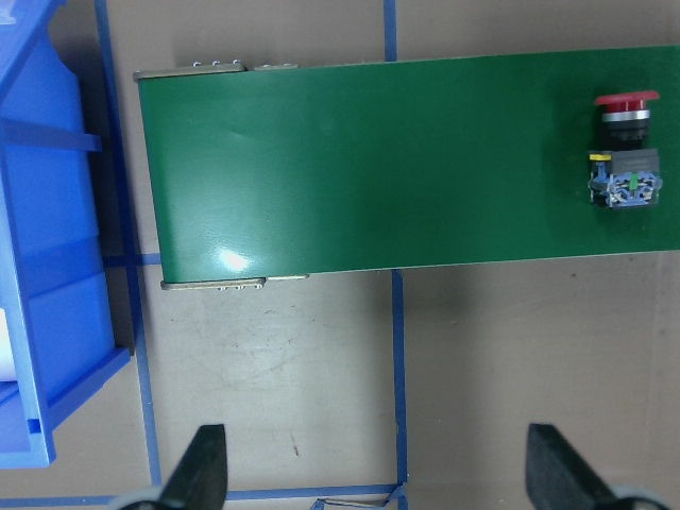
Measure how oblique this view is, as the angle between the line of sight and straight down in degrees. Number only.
9

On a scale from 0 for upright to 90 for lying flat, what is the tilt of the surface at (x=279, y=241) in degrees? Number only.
88

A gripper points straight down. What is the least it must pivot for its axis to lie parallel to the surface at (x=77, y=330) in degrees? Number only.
2

